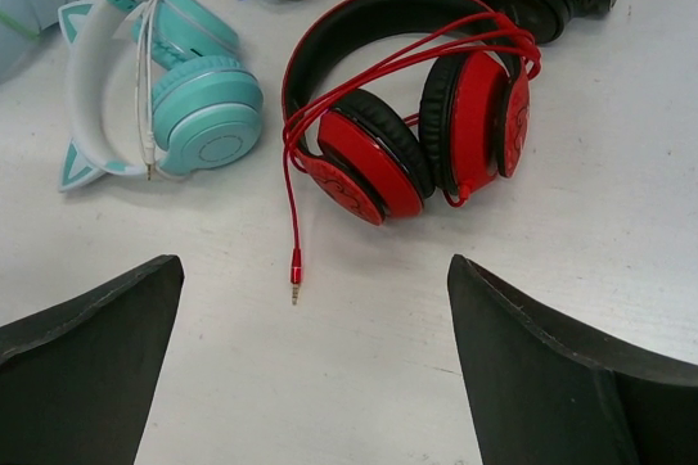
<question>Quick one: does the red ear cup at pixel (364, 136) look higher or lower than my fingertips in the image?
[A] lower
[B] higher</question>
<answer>B</answer>
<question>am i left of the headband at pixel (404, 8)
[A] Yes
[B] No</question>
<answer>A</answer>
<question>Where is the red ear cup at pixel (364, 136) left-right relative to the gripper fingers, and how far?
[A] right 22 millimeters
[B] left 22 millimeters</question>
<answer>A</answer>
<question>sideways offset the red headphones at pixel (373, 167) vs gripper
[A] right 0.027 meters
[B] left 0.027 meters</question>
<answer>A</answer>
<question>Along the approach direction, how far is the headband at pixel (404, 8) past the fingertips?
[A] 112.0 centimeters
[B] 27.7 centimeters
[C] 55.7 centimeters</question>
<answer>B</answer>
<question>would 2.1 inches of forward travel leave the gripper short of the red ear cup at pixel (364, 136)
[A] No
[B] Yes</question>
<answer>B</answer>
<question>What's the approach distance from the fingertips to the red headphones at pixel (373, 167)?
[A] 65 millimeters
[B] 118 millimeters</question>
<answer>B</answer>
